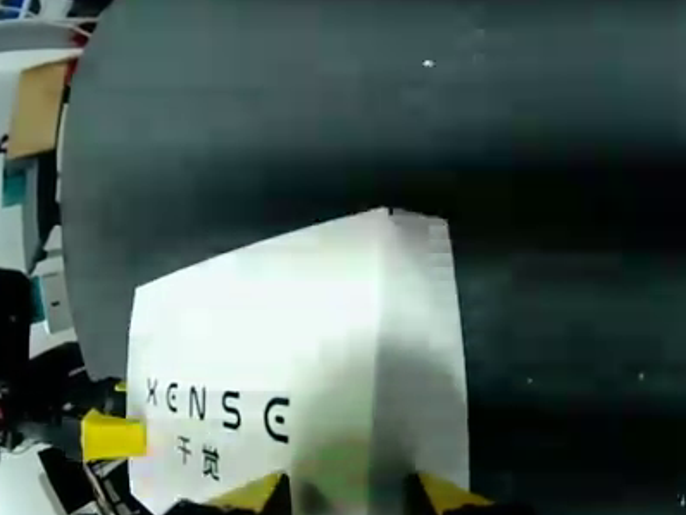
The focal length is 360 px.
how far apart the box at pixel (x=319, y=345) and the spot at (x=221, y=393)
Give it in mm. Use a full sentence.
Taking depth into account, the box at pixel (x=319, y=345) and the spot at (x=221, y=393) are 56 mm apart.

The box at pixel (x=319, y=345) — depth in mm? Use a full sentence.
From where the picture was taken, the box at pixel (x=319, y=345) is about 106 mm away.

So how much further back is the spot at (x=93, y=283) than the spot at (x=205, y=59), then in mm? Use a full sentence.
The distance from the camera to the spot at (x=93, y=283) exceeds that to the spot at (x=205, y=59) by 207 mm.

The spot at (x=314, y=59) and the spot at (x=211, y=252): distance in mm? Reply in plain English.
Straight-line distance, the spot at (x=314, y=59) to the spot at (x=211, y=252): 138 mm.

